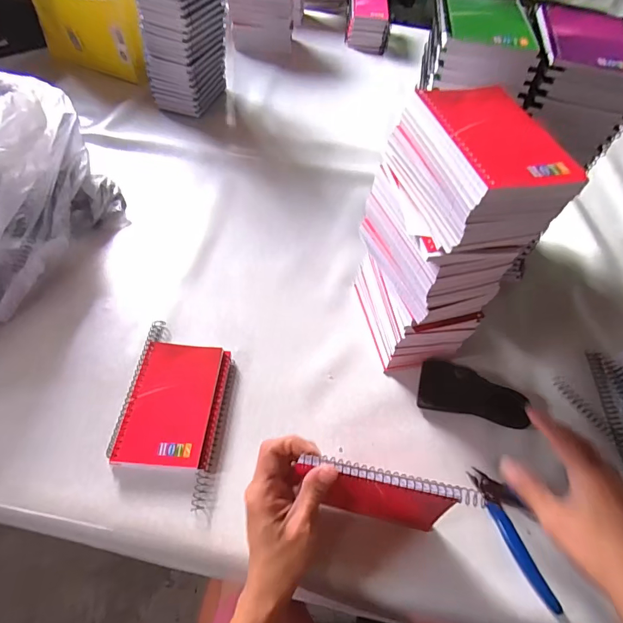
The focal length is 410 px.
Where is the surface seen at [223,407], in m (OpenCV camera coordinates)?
(-0.093, 0.101, 0.428)

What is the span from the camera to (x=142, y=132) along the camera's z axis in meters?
0.715

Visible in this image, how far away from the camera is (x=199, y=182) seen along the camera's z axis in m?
0.654

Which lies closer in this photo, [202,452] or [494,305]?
[202,452]

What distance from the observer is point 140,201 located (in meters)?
0.612

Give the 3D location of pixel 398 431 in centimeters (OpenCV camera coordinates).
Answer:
(9.2, 12.6, 43.1)

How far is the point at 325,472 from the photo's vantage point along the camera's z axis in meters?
0.310

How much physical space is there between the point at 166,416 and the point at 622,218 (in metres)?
0.743

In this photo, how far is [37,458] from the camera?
15.32 inches

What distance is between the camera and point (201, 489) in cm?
38.1

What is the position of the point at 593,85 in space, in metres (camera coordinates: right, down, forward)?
(0.251, -0.201, 0.363)

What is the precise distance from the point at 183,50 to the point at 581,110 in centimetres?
58.9

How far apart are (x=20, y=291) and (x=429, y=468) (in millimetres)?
497

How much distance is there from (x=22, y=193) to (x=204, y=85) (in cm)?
40.6

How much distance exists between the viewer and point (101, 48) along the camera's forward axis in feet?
2.478

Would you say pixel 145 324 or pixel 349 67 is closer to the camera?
pixel 145 324

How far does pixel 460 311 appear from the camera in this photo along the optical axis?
397 mm

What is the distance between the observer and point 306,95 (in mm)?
831

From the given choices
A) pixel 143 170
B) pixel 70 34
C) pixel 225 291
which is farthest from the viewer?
pixel 70 34

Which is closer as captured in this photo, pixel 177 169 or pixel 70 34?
pixel 177 169

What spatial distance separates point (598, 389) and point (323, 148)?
54.6 centimetres

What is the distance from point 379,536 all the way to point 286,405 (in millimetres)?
153

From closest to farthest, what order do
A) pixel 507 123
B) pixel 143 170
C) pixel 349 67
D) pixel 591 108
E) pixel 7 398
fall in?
pixel 507 123 < pixel 591 108 < pixel 7 398 < pixel 143 170 < pixel 349 67
